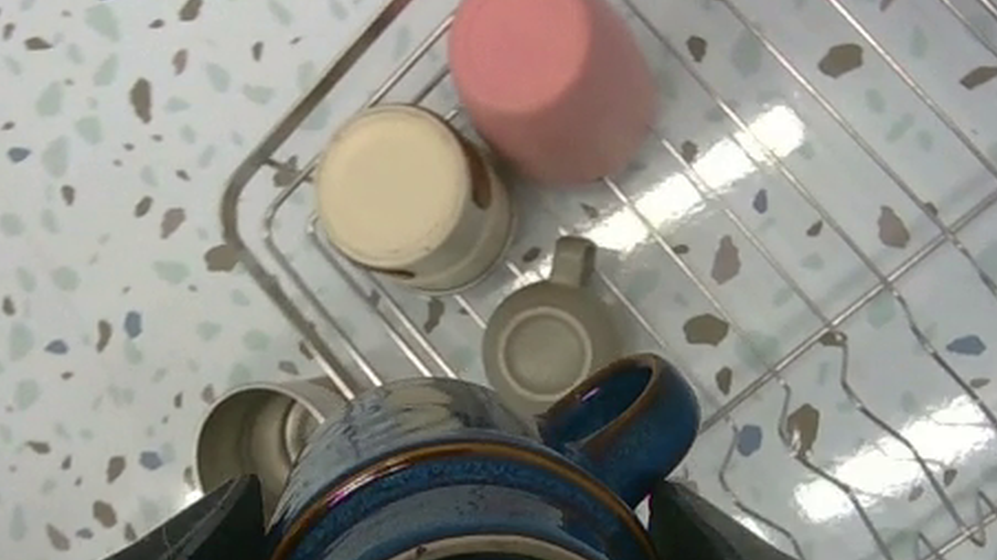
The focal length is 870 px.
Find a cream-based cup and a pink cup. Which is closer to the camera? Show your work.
Cream-based cup: at (402, 192), depth ≈ 33.9 cm
Pink cup: at (550, 67), depth ≈ 29.8 cm
Compare the depths: 29.8 < 33.9
Closer to the camera: pink cup
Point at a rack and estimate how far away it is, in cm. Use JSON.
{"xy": [892, 188], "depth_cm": 39.3}
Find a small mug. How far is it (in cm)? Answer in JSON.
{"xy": [543, 331], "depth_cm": 36.2}
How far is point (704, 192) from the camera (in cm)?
41.5
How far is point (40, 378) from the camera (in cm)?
53.2
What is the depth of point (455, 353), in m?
0.458
